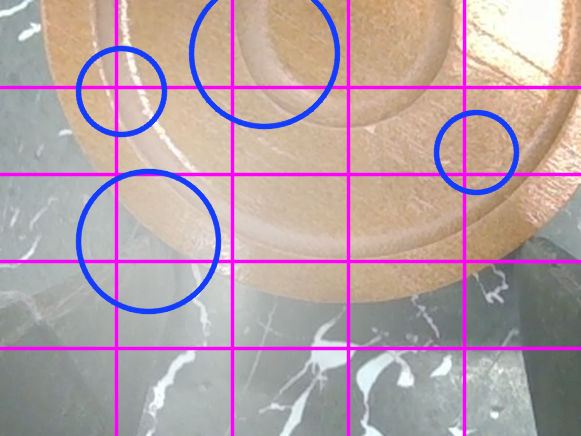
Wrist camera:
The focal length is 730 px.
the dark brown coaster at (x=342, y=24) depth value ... 13 cm
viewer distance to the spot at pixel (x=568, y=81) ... 13 cm
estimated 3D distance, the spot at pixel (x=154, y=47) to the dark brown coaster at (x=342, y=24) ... 3 cm
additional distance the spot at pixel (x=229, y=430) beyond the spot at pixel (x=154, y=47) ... 3 cm
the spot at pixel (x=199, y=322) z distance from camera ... 16 cm
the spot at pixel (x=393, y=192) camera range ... 14 cm
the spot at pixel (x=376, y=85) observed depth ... 13 cm
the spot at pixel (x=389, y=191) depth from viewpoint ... 14 cm
